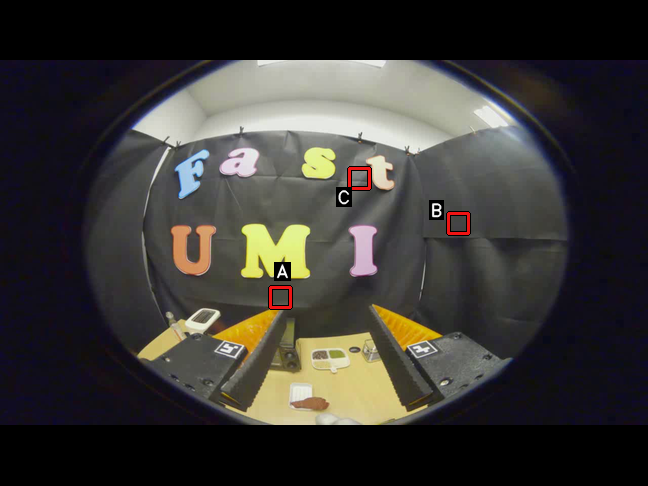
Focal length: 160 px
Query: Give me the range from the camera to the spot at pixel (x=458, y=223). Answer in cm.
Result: Approx. 68.0 centimetres
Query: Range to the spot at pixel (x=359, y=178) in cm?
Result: Approx. 86.5 centimetres
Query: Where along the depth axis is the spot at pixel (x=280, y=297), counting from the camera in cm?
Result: Approx. 77.2 centimetres
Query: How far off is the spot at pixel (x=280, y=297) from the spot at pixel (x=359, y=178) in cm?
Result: Approx. 86.9 centimetres
